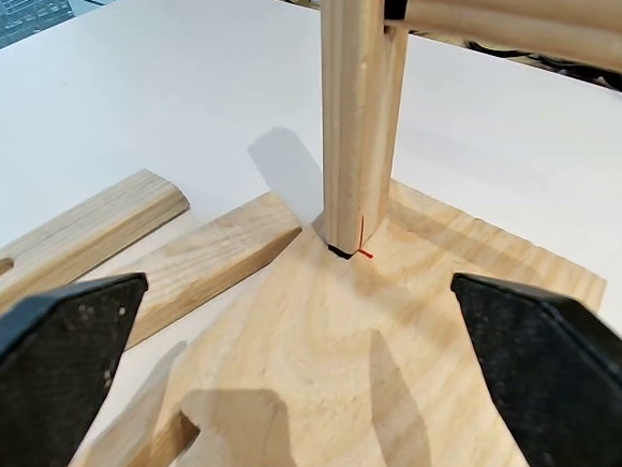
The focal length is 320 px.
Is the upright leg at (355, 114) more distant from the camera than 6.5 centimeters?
yes
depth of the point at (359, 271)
The point at (359, 271) sits about 16.2 centimeters away.
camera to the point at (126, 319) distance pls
Around 8.2 centimeters.
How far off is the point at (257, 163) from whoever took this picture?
Roughly 25.1 centimeters from the viewpoint.
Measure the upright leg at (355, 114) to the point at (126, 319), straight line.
Roughly 10.6 centimeters in a straight line.
